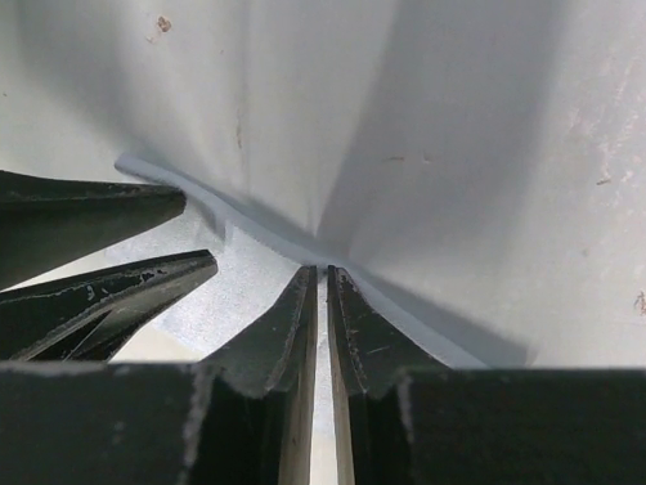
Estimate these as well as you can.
Input: Quick one: depth of the surface at (600, 25) (centimetres)?
Output: Relative to the camera, the surface at (600, 25) sits at a depth of 10.1 centimeters.
Input: If I drew a straight line from the surface at (389, 53) to the surface at (600, 25), how long would it be (centimetres)?
Output: A string stretched from the surface at (389, 53) to the surface at (600, 25) would measure 4.5 centimeters.
Input: Report the depth value at the surface at (389, 53). Measure in centimetres.
Output: Measured from the camera, the surface at (389, 53) is 11.9 centimeters away.
Input: What distance is the surface at (335, 228) from the camera at (centimetres)?
Output: The surface at (335, 228) is at a depth of 14.6 centimeters.
Input: Give the depth of the surface at (560, 443) relative to the camera. Measure in centimetres.
Output: The distance from the camera to the surface at (560, 443) is 3.2 centimeters.
